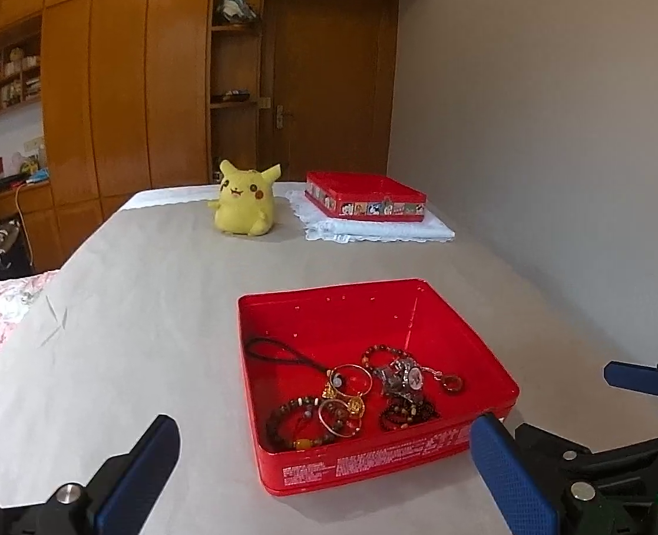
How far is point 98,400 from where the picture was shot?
325mm

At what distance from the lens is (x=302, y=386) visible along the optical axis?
382 millimetres

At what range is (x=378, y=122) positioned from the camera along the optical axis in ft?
8.935

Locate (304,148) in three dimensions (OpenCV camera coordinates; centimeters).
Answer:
(-18.8, -93.0, 269.7)

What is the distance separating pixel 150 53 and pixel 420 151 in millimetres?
1797

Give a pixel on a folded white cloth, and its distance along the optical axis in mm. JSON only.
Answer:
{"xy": [378, 230], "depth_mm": 781}

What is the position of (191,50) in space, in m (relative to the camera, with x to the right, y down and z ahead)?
(-0.771, -1.270, 1.700)

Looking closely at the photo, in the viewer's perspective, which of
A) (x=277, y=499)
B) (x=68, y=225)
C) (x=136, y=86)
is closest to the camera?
(x=277, y=499)

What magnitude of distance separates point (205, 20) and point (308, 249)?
5.927 ft

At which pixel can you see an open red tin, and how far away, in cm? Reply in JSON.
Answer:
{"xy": [387, 462], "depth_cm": 27.3}

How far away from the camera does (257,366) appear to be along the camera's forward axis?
40.5 centimetres

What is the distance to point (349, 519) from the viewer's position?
242 mm

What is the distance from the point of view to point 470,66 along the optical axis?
1.564 metres

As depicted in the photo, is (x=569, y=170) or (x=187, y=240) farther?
(x=569, y=170)

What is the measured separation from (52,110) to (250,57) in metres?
1.308

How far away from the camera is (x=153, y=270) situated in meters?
0.602

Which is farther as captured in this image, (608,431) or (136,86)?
(136,86)

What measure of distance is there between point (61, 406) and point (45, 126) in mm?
2244

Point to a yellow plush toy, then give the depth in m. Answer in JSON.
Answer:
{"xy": [244, 204], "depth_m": 0.706}

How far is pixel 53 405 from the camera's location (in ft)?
1.007
